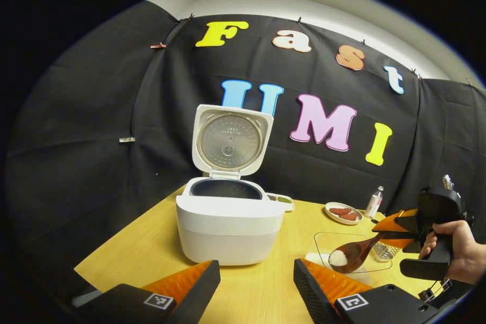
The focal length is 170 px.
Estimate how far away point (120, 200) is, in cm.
72.4
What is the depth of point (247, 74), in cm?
70.2
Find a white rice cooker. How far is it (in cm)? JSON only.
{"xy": [229, 214], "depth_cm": 30.0}
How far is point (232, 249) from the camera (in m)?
0.33
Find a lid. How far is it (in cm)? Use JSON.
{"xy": [231, 131], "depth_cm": 49.3}
